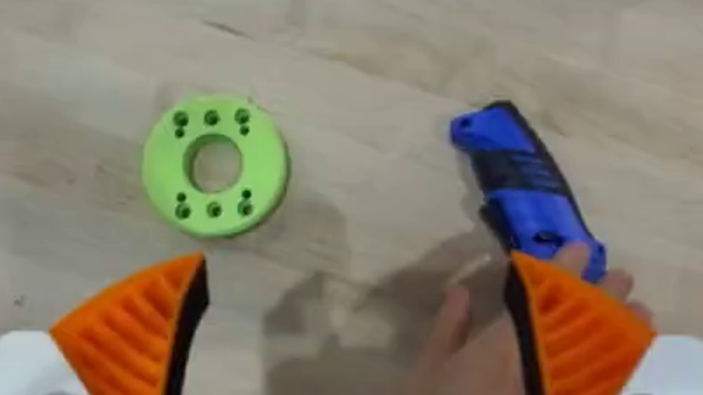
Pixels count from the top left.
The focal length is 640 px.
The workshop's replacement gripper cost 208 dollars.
depth from camera for point (222, 345)
0.404 m from the camera.
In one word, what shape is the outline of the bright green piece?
Round
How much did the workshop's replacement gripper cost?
It cost 208 dollars.
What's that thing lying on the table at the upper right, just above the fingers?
It looks like a blue and black utility knife.
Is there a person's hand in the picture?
Yes, a hand is visible near the bottom right.
How far does the camera sit from the spot located at (522, 203)?
Around 0.354 m.
Is point (154, 254) less than 0.91 m away from where the picture was taken?
Yep.
depth from camera for point (411, 105)
It's 0.407 m away.
